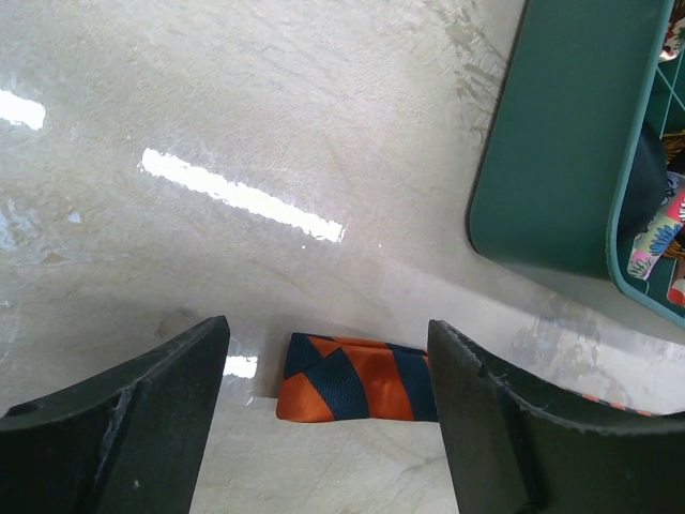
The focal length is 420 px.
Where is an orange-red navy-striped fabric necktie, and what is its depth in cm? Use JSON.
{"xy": [336, 377], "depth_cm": 17.7}
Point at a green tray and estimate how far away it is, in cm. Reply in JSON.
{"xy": [585, 80], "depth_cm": 19.3}
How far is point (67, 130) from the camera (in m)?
0.131
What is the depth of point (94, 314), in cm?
14.1
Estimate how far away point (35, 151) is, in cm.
12.7
